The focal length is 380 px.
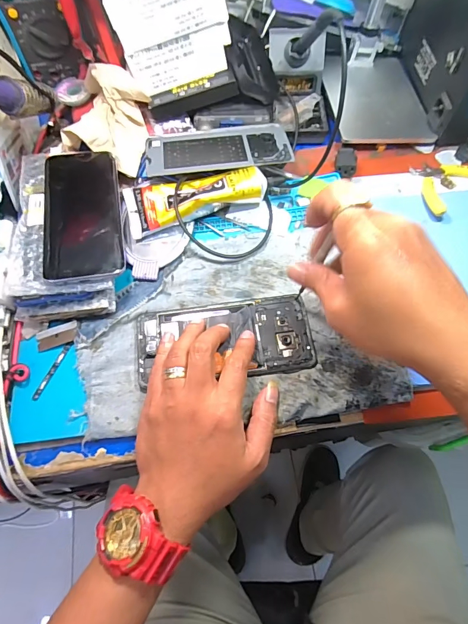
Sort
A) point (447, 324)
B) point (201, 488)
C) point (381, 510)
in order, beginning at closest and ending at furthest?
1. point (447, 324)
2. point (201, 488)
3. point (381, 510)

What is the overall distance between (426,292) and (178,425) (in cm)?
20.0

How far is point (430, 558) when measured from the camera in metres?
0.479

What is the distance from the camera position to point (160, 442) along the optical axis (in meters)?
0.297

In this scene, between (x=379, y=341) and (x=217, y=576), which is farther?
(x=217, y=576)

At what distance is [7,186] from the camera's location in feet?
1.230

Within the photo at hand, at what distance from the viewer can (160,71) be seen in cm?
40.2

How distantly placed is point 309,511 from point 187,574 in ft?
1.466

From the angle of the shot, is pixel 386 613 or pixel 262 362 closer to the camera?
pixel 262 362

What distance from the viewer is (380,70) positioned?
50.8 centimetres

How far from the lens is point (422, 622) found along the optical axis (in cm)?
43.8

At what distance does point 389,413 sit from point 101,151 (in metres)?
0.395

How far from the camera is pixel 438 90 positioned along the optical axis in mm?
440

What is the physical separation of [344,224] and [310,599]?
560 millimetres

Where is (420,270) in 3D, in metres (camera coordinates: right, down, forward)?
(0.112, -0.025, 0.226)

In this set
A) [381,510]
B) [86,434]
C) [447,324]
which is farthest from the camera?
[381,510]

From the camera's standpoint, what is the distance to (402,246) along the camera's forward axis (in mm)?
228

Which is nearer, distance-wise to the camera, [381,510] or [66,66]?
[66,66]

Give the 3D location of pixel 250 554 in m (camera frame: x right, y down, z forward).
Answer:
(0.044, 0.629, 0.977)

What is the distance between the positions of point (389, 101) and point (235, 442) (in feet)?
1.521

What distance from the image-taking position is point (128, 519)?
0.278 meters

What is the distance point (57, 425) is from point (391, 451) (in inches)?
19.79

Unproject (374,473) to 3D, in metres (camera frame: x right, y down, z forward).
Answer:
(0.213, 0.245, 0.570)
